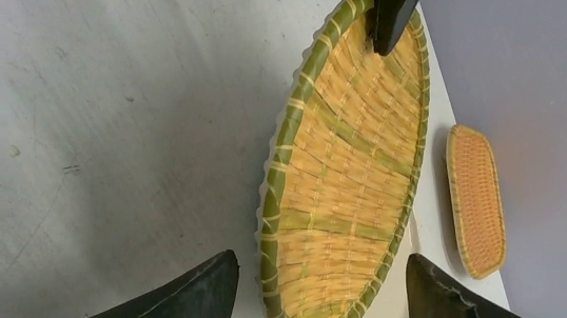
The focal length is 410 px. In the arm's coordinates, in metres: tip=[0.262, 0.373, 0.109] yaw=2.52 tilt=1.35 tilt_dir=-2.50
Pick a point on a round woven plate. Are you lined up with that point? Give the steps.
Round woven plate: pixel (348, 144)
Spot straight below the gripper: (174, 282)
Error right in the image ≈ 0.029 m
Error up in the image ≈ 0.063 m
Image right, in the arm's axes = (cos(yaw), sin(yaw)) = (cos(2.52), sin(2.52)) = (-0.813, 0.582)
Image up, in the arm's axes = (-sin(yaw), cos(yaw)) = (-0.582, -0.813)
Move = error right × image right + error up × image up = 0.029 × (-0.813, 0.582) + 0.063 × (-0.582, -0.813) = (-0.060, -0.034) m
Goal = tip + move = (0.262, 0.373) + (-0.060, -0.034) = (0.202, 0.339) m
Length of the move = √((-0.060)² + (-0.034)²) = 0.069 m
Lined up (within 0.02 m)? 0.069 ≥ 0.02, so no
